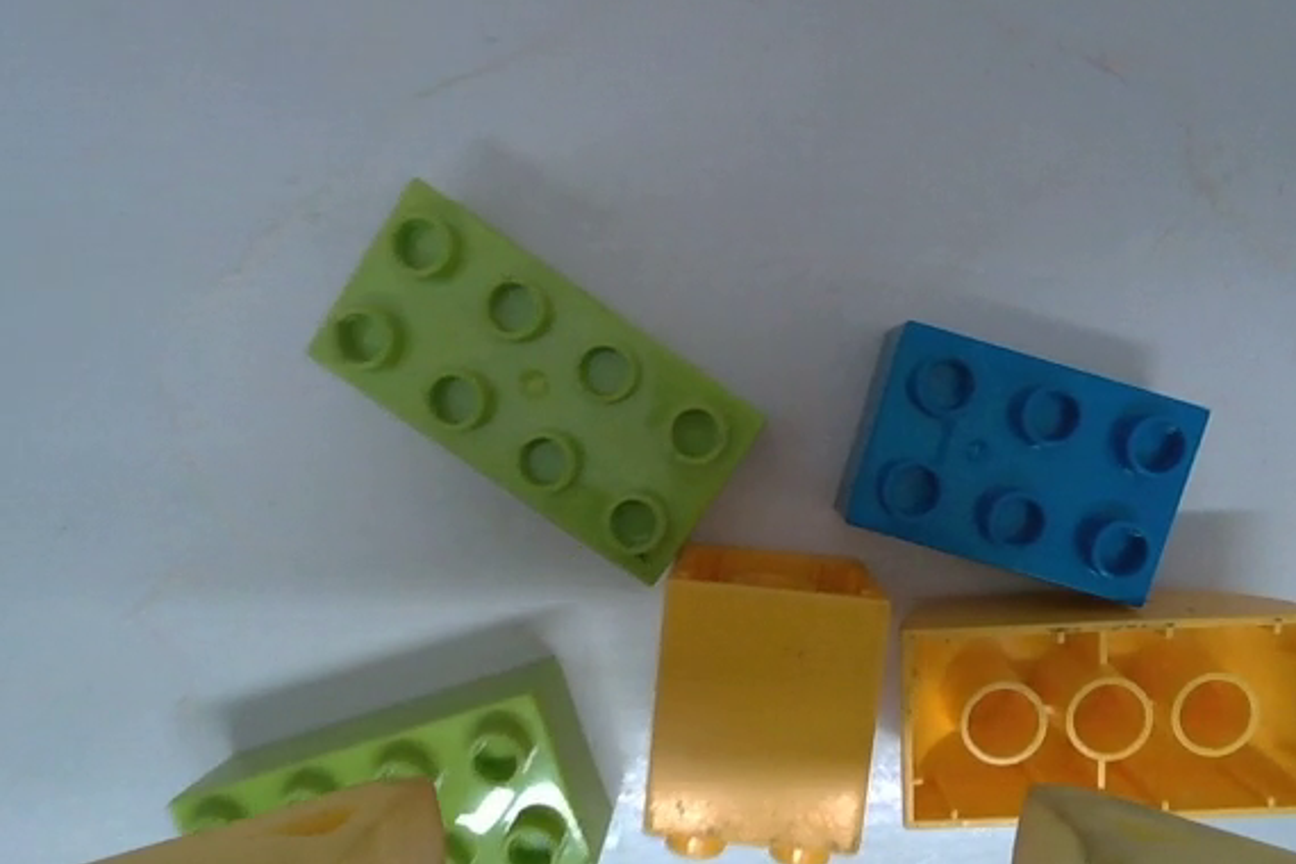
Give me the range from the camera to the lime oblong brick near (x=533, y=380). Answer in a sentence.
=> The depth of the lime oblong brick near (x=533, y=380) is 13.3 centimeters.
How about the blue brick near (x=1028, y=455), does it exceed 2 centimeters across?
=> yep
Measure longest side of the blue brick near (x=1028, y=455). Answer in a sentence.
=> At its longest, the blue brick near (x=1028, y=455) measures roughly 5.0 centimeters.
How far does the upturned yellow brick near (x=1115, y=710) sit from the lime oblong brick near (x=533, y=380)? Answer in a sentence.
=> The distance of the lime oblong brick near (x=533, y=380) from the upturned yellow brick near (x=1115, y=710) is about 10.2 centimeters.
